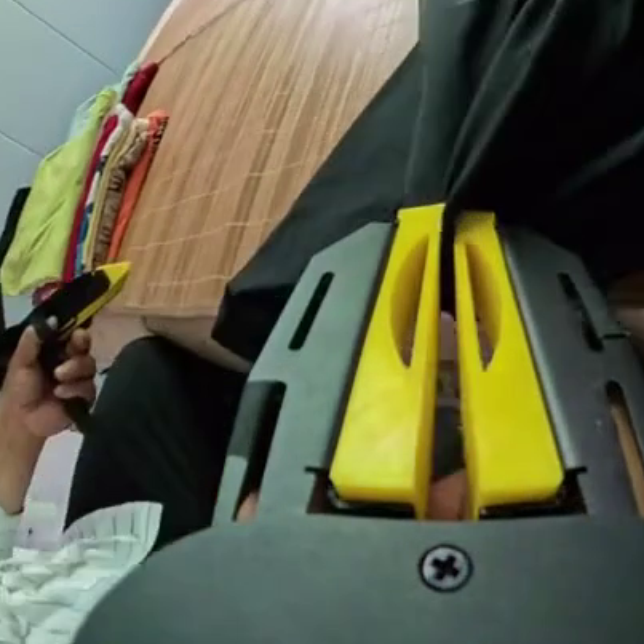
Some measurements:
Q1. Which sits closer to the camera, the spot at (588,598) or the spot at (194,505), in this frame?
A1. the spot at (588,598)

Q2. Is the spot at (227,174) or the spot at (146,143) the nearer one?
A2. the spot at (227,174)

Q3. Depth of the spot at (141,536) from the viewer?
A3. 454 millimeters

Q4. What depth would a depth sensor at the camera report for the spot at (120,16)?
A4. 1975 millimeters

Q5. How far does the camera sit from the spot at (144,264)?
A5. 729 millimeters

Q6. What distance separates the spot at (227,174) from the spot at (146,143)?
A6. 422 millimeters

